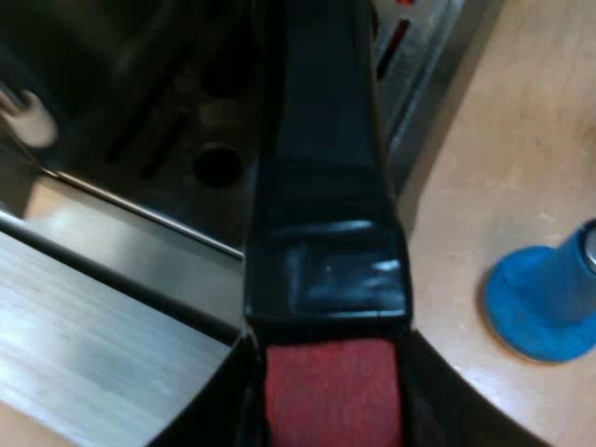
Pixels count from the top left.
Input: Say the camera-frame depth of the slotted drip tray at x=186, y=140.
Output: The slotted drip tray at x=186, y=140 lies at roughly 22 cm from the camera.
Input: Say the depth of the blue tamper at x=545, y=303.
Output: The blue tamper at x=545, y=303 lies at roughly 22 cm from the camera.
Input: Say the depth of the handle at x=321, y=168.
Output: The handle at x=321, y=168 lies at roughly 9 cm from the camera.
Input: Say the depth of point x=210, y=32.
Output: Point x=210, y=32 lies at roughly 24 cm from the camera.
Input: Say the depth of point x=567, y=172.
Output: Point x=567, y=172 lies at roughly 28 cm from the camera.
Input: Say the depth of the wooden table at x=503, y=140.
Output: The wooden table at x=503, y=140 lies at roughly 29 cm from the camera.
